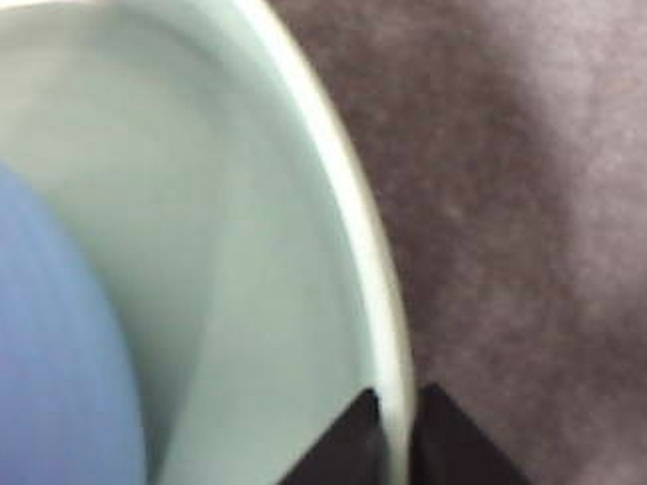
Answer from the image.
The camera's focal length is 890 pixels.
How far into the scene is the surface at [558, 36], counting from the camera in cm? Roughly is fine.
14 cm.

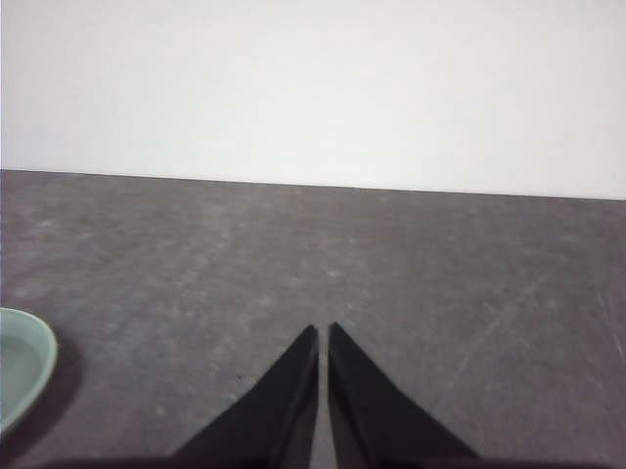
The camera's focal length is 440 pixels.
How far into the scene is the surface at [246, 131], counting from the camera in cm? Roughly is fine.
73 cm.

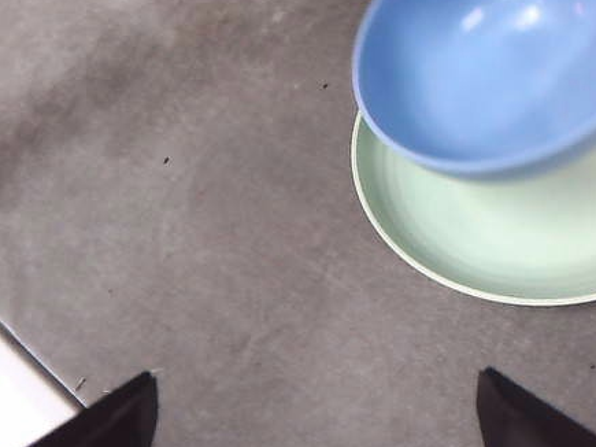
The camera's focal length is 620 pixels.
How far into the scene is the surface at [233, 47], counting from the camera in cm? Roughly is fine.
46 cm.

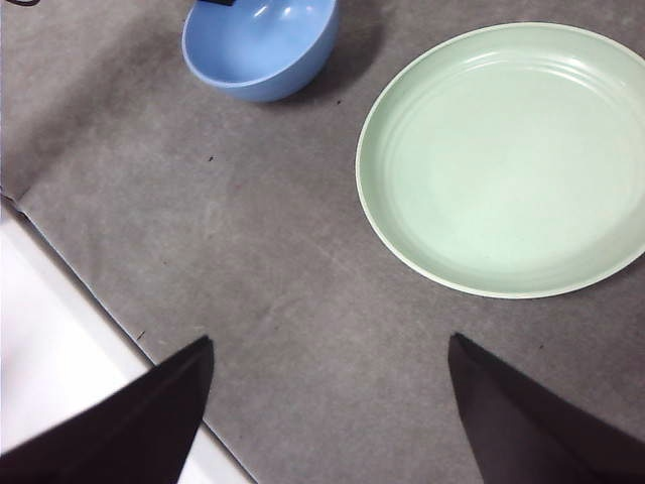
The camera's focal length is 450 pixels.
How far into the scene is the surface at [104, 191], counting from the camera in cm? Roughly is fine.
42 cm.

